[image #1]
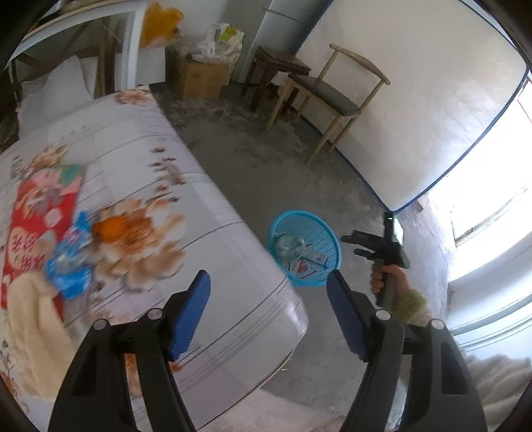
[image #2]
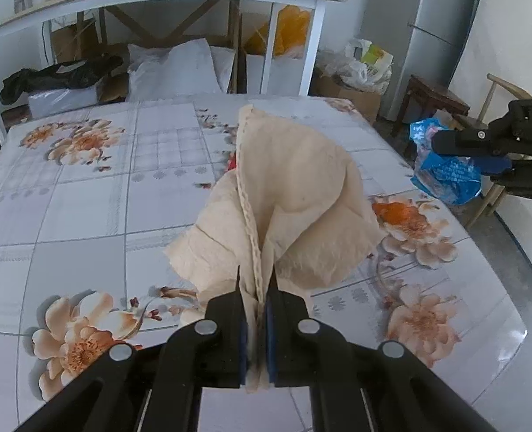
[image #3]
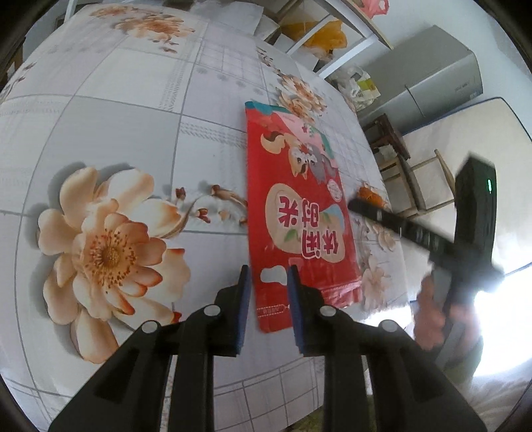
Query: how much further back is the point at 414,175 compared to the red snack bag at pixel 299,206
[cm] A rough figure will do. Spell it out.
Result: One hundred one centimetres
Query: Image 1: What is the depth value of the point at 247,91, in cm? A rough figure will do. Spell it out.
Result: One hundred forty-one centimetres
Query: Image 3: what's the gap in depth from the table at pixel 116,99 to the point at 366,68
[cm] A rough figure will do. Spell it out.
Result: One hundred thirty-two centimetres
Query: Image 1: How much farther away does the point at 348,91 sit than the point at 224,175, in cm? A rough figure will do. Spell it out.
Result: Twenty-two centimetres
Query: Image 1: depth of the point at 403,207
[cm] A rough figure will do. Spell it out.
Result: One hundred nineteen centimetres
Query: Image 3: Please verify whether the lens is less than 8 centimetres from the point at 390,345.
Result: Yes
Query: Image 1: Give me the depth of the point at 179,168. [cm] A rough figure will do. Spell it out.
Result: Twenty-five centimetres
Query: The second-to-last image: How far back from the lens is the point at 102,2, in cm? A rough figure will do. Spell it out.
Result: Forty-three centimetres
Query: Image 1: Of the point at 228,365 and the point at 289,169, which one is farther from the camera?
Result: The point at 289,169
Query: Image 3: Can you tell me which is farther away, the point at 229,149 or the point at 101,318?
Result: The point at 229,149
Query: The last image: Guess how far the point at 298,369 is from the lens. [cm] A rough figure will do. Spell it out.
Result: Twelve centimetres
